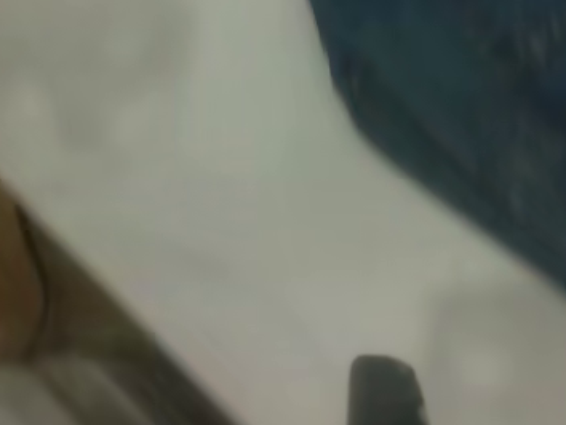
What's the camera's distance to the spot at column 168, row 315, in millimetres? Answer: 519 millimetres.
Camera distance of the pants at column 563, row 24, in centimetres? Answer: 50.0 centimetres.
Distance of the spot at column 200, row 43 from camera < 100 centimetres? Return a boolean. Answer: True
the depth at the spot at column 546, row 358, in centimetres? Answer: 49.1 centimetres.
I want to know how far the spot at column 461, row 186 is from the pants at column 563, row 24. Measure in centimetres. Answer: 9.8 centimetres.
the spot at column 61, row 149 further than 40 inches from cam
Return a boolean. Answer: False
